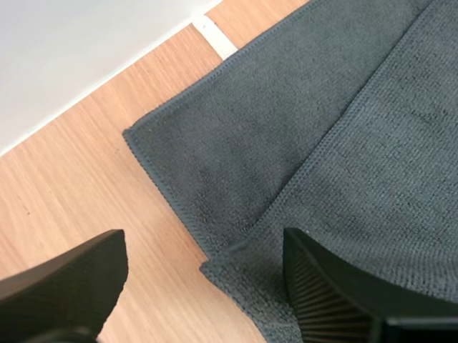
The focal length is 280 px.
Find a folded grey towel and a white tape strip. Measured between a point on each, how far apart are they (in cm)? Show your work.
Folded grey towel: at (343, 128), depth ≈ 15.6 cm
White tape strip: at (215, 36), depth ≈ 16.7 cm
Gap in the image plane ≈ 9.2 cm
Depth gap = 16.7 - 15.6 = 1.1 cm
Straight-line distance = √(gap in the image plane² + depth gap²) = √(9.2² + 1.1²) = 9.3 cm
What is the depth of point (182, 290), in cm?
14.9
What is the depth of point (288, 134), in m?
0.156
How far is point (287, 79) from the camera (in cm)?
16.0
